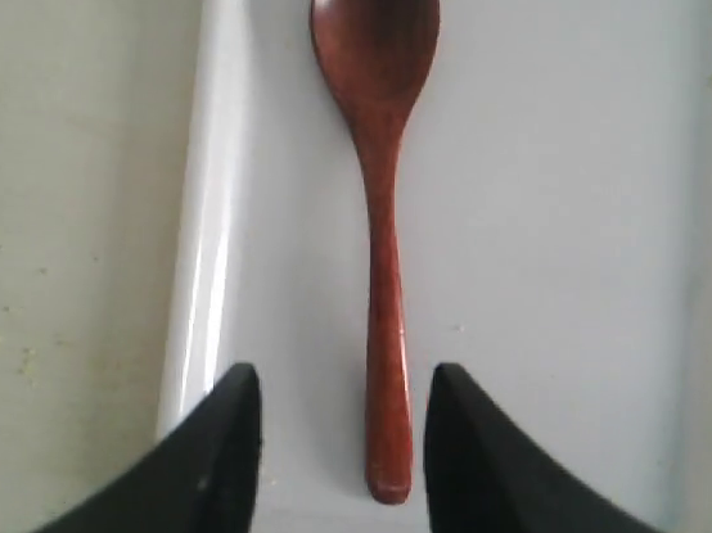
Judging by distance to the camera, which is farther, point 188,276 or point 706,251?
point 706,251

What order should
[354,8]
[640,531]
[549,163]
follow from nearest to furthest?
[640,531] < [354,8] < [549,163]

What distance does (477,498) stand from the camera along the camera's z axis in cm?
8.9

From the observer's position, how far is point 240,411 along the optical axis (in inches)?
3.80

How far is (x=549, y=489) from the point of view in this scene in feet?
0.257

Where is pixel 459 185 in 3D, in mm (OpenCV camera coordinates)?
(35, -27, 211)

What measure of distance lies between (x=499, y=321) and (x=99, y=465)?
0.136 m

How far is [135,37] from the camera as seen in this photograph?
7.93 inches

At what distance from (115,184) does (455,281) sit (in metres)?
0.115

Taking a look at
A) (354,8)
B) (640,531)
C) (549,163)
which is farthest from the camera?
(549,163)

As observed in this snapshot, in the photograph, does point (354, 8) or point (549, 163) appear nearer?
point (354, 8)

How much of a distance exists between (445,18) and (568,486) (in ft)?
0.554

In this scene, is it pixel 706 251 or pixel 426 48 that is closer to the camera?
pixel 426 48

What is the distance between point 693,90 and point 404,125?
10.2 centimetres

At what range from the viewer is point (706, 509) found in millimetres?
217

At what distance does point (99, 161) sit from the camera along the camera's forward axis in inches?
7.95

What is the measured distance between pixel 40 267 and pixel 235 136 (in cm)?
7.4

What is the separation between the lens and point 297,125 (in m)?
0.205

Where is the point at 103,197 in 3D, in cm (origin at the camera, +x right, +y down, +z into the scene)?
(-8.1, -2.2, 20.2)

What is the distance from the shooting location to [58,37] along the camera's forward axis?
0.199 metres

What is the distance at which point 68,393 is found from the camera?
0.666 feet

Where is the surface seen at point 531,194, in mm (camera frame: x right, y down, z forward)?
(59, -24, 213)

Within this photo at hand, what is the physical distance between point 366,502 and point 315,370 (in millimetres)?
45
